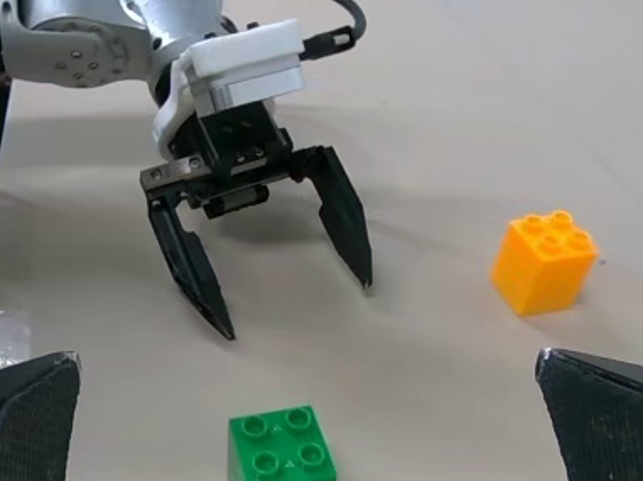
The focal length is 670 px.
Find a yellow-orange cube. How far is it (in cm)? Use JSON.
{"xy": [545, 260], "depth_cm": 29.6}
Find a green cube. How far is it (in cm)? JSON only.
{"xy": [282, 476], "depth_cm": 21.6}
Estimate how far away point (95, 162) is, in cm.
40.6
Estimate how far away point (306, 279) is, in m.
0.34
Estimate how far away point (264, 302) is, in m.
0.32
